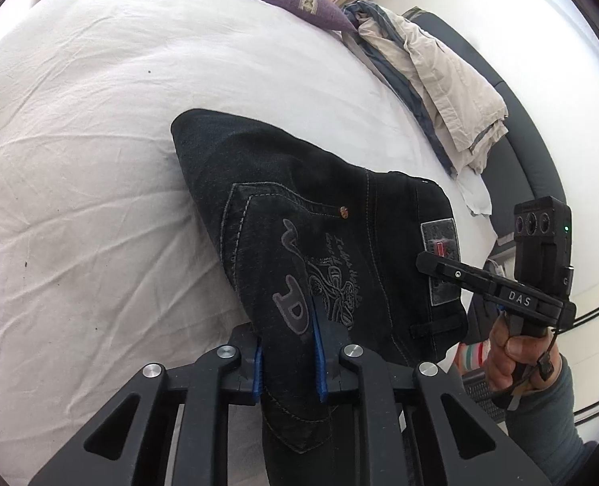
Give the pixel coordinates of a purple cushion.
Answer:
(305, 6)

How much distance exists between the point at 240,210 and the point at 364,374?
8.4 centimetres

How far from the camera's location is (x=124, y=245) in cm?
12.0

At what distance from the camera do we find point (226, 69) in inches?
9.29

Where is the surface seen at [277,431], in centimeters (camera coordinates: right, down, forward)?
(-0.8, 7.9, 8.1)

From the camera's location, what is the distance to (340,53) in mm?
666

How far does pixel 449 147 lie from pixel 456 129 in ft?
0.417

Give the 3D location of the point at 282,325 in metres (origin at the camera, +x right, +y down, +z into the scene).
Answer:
(-0.007, 0.033, 0.094)

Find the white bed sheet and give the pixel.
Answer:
(76, 182)

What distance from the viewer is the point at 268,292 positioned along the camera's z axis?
0.097 metres

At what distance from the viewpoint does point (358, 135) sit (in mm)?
393

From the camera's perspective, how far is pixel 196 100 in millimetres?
191

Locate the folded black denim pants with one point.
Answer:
[336, 238]

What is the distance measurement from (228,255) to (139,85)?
0.192 meters

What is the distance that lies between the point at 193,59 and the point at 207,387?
0.308 meters

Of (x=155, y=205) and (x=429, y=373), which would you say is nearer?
(x=429, y=373)

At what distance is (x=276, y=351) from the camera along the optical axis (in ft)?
0.292

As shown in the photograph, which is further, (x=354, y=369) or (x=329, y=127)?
(x=329, y=127)

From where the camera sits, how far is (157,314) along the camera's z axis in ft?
0.396

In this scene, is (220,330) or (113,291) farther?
(220,330)
